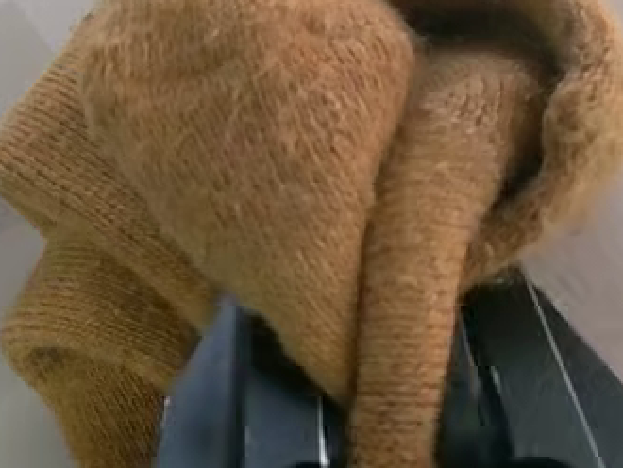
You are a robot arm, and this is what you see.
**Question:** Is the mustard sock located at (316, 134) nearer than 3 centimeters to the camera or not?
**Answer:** No

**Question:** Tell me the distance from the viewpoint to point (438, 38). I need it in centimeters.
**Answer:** 8.3 centimeters

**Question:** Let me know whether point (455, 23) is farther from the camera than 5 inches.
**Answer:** No

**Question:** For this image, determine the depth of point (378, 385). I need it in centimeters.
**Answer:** 6.3 centimeters

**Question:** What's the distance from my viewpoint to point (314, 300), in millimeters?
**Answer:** 63 millimeters

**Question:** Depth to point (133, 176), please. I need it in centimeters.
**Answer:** 7.4 centimeters

